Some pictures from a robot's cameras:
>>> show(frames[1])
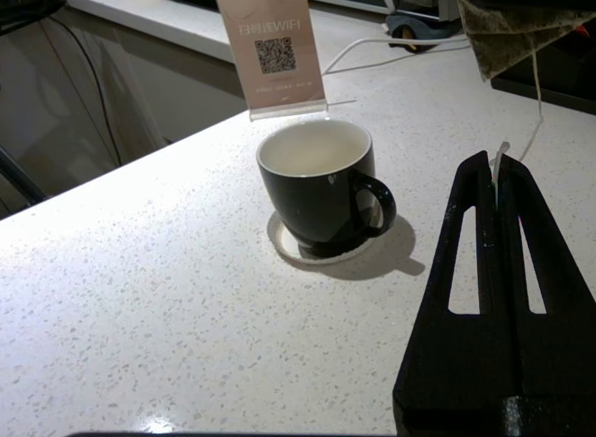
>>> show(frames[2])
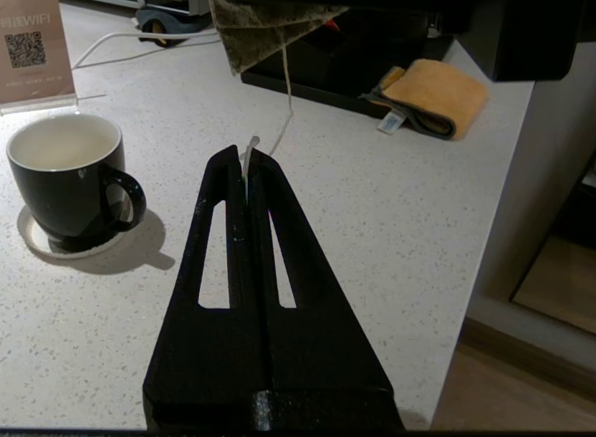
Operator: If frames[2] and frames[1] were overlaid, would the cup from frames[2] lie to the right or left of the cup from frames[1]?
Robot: left
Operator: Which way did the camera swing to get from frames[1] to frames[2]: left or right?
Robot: right
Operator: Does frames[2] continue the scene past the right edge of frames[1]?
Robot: yes
